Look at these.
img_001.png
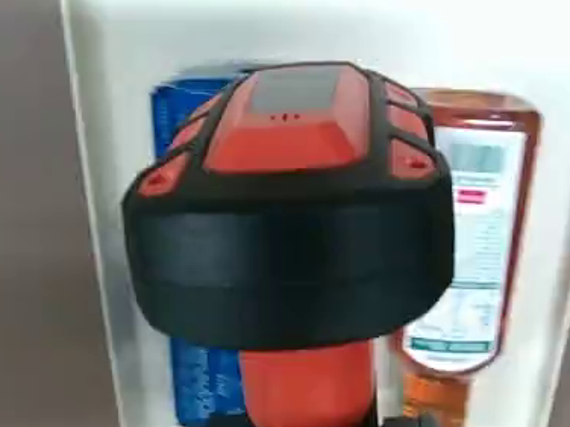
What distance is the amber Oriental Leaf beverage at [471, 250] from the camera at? Around 0.25 meters
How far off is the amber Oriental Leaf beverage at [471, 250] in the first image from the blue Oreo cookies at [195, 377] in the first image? Around 0.15 meters
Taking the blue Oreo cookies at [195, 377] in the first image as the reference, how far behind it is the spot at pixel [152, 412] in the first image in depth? Around 0.08 meters
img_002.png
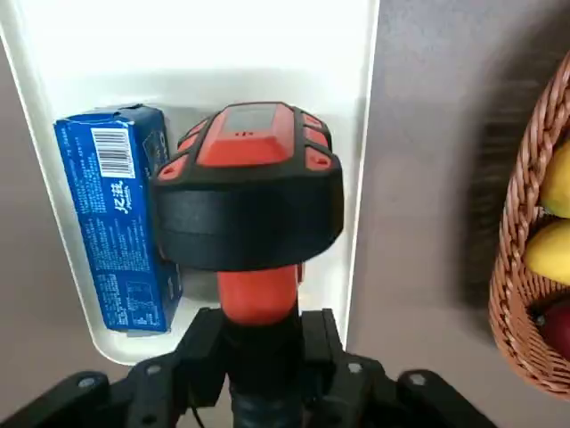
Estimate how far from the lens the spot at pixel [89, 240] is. Around 0.26 meters
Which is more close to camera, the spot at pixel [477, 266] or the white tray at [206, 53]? The white tray at [206, 53]
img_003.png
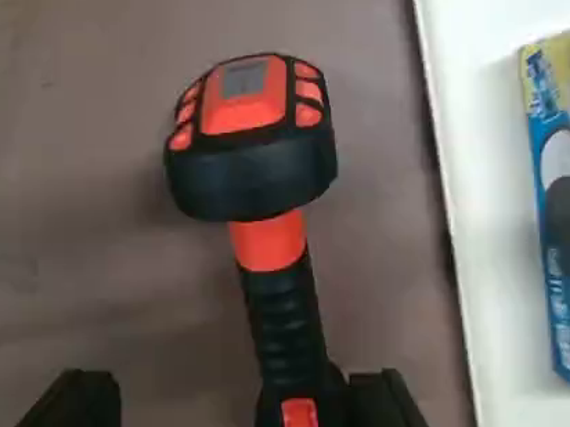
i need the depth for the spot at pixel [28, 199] Around 0.29 meters
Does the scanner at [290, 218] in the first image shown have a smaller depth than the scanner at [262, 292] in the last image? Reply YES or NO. YES
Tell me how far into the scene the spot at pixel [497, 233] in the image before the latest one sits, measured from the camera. Around 0.30 meters
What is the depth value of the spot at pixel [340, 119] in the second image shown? Around 0.27 meters
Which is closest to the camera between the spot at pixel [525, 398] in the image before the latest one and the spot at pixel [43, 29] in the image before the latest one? The spot at pixel [43, 29] in the image before the latest one
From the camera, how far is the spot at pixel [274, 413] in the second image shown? Around 0.12 meters
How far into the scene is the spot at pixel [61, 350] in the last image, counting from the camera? Around 0.31 meters
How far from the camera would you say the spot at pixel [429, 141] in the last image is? Around 0.28 meters
